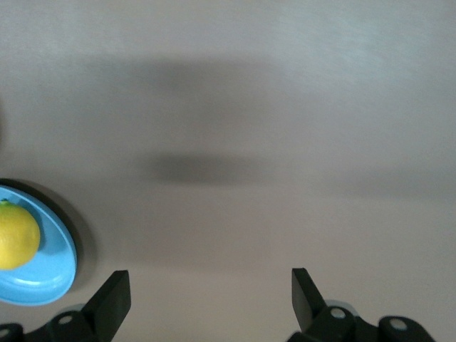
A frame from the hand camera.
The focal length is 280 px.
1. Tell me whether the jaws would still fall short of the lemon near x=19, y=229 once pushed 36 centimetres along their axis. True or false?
false
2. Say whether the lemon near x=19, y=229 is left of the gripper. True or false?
true
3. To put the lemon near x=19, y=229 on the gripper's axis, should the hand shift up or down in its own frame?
down
